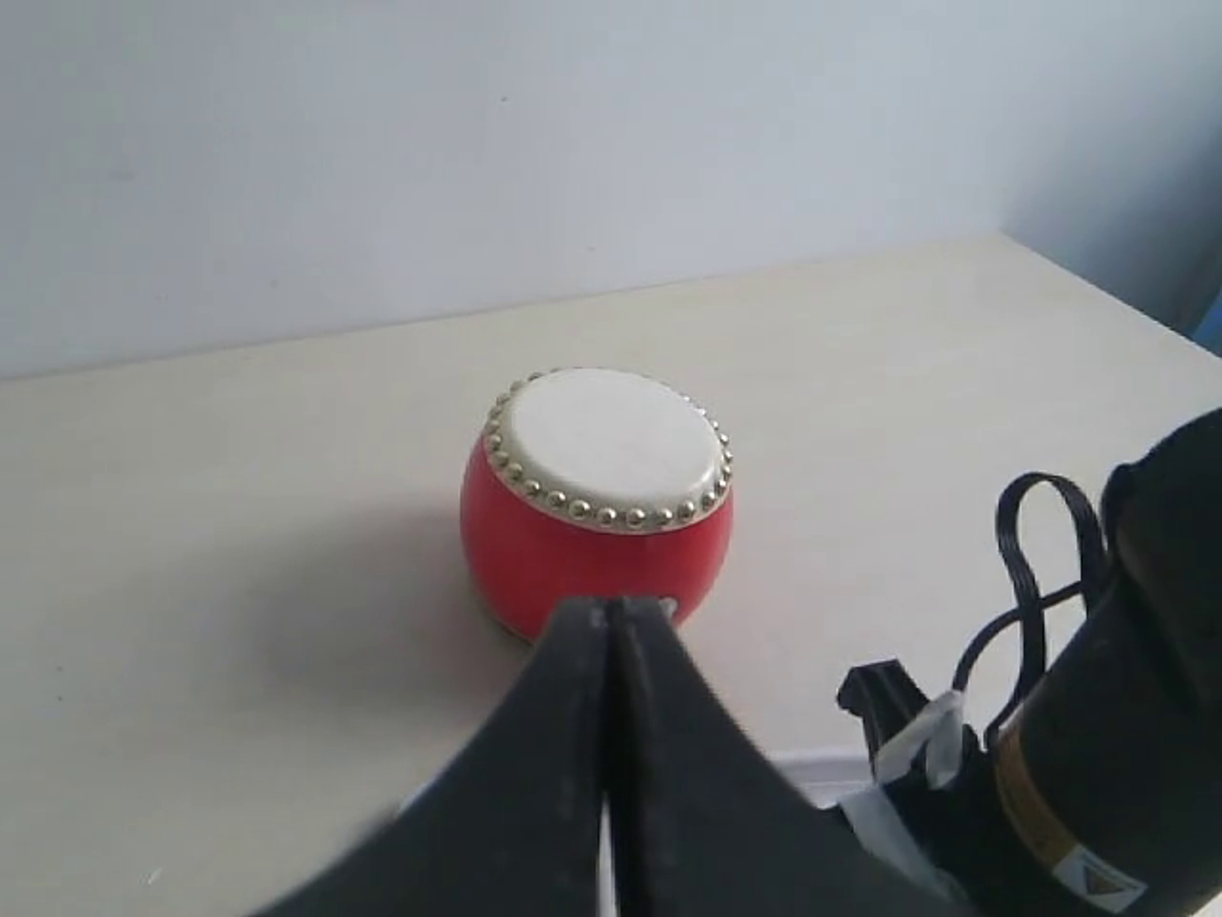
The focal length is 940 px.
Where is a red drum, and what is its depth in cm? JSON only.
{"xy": [596, 486], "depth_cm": 40.1}
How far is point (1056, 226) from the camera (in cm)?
109.0
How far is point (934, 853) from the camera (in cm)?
27.2
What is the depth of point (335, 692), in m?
0.429
